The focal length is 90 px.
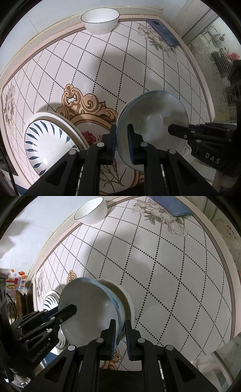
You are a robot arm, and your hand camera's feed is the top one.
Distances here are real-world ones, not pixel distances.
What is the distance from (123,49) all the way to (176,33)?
0.290 meters

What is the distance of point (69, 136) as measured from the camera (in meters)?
0.133

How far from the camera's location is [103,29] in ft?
0.611

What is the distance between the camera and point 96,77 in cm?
19.5

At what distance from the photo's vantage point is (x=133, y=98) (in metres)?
0.197

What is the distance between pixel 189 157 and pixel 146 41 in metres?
0.400

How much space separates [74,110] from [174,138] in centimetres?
20.0

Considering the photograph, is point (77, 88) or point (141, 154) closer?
point (141, 154)

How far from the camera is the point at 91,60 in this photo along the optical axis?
0.199m

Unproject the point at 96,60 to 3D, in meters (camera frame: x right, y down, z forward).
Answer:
(-0.060, -0.102, 0.200)

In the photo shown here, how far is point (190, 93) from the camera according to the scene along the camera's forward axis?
0.745 feet

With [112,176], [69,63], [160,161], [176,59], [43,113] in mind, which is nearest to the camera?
[160,161]

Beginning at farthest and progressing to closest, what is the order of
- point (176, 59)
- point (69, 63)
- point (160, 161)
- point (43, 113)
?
point (176, 59) > point (69, 63) > point (43, 113) > point (160, 161)

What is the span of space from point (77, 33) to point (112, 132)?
30.4 centimetres

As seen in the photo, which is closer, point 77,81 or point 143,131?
point 143,131

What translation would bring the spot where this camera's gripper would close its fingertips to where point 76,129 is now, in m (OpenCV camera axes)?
(-0.078, 0.013, 0.014)

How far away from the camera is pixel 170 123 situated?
0.137 metres

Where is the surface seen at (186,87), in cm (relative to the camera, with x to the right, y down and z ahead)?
(20.0, -4.5, 22.7)

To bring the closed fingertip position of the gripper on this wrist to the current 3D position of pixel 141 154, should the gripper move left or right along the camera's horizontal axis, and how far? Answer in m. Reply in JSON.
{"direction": "right", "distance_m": 0.017}

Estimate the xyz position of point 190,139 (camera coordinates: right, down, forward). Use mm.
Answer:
(87, 47, 84)

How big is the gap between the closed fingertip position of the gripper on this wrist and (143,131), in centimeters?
4.6

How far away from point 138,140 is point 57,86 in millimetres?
210

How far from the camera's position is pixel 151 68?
21.6 cm

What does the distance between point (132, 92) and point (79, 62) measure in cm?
14.7

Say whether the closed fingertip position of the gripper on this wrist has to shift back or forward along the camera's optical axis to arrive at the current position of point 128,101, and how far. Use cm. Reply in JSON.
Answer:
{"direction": "forward", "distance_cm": 6.4}

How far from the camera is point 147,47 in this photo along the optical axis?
226 millimetres

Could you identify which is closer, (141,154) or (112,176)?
(141,154)
